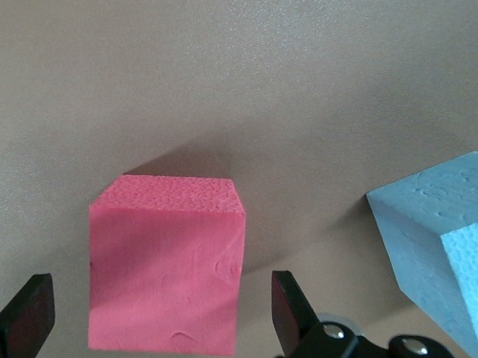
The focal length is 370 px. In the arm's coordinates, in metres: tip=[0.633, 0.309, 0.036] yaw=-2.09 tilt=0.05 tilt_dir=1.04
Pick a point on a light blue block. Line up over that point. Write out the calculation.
Light blue block: pixel (444, 249)
Spot straight below the gripper: (162, 278)
Offset right in the picture ≈ 0.110 m
Offset up in the picture ≈ 0.020 m
Picture right, in the arm's axes = (cos(yaw), sin(yaw)) = (cos(-2.09), sin(-2.09)) = (-0.496, -0.868)
Picture up, in the arm's axes = (-sin(yaw), cos(yaw)) = (0.868, -0.496)
Move = offset right × picture right + offset up × picture up = 0.110 × (-0.496, -0.868) + 0.020 × (0.868, -0.496) = (-0.037, -0.105) m
Target = tip + move = (0.633, 0.309) + (-0.037, -0.105) = (0.596, 0.204) m
Length of the move = √((-0.037)² + (-0.105)²) = 0.111 m
Lined up before the move (within 0.02 m)? 0.111 ≥ 0.02, so no
